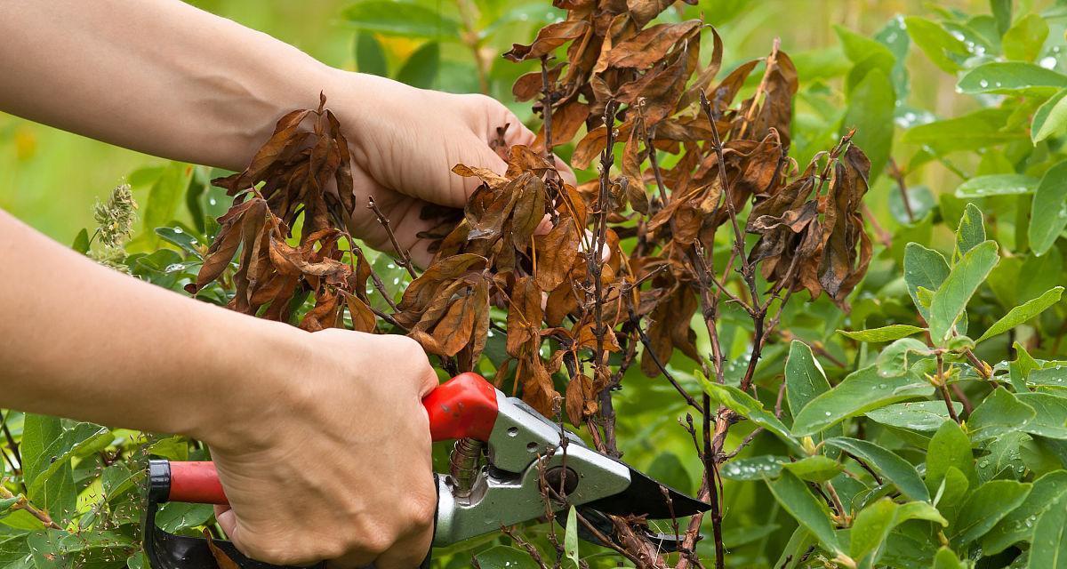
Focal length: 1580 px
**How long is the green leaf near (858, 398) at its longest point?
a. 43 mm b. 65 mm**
a

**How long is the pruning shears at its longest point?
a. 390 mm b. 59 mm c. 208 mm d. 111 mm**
c

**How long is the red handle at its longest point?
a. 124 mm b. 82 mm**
a

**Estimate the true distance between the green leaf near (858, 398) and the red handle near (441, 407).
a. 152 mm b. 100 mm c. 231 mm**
a

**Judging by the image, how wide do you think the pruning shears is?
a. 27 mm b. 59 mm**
b

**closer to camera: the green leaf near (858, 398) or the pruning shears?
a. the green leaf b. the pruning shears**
a

